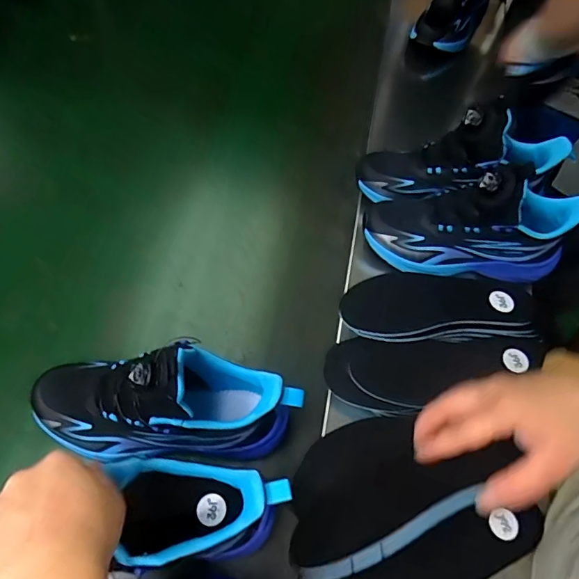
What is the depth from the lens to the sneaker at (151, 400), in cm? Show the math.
Edges: (31, 402), (303, 399)
Physical span parallel to the image plane ≈ 25.6 cm
Span in pixels = sqrt((303 - 31)^2 + (402 - 399)^2) = 272 px
Focal length ≈ 450 px
Distance = focal length * physical span / span in pixels = 450 * 25.6 / 272 = 42.4 cm
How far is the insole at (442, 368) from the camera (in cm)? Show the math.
Edges: (324, 364), (541, 365)
Physical span parallel to the image plane ≈ 23.0 cm
Span in pixels = sqrt((541 - 324)^2 + (365 - 364)^2) = 217 px
Distance = focal length * physical span / span in pixels = 450 * 23.0 / 217 = 47.7 cm
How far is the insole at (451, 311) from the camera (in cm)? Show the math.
Edges: (339, 306), (534, 306)
Physical span parallel to the image plane ≈ 22.0 cm
Span in pixels = 534 - 339 = 195 px
Distance = focal length * physical span / span in pixels = 450 * 22.0 / 195 = 50.8 cm
